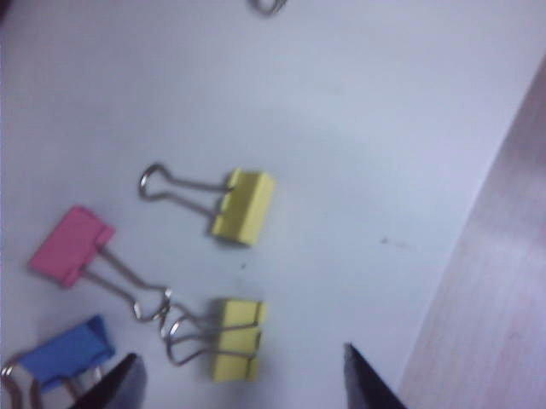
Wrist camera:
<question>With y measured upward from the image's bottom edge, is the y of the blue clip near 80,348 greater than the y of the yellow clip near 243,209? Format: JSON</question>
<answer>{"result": "no"}</answer>
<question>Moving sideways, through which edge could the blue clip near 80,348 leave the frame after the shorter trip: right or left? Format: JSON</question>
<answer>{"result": "left"}</answer>
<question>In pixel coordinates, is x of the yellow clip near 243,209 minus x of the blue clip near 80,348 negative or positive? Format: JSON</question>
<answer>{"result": "positive"}</answer>
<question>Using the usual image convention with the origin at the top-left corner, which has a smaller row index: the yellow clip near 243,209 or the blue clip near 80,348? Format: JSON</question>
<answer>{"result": "the yellow clip"}</answer>
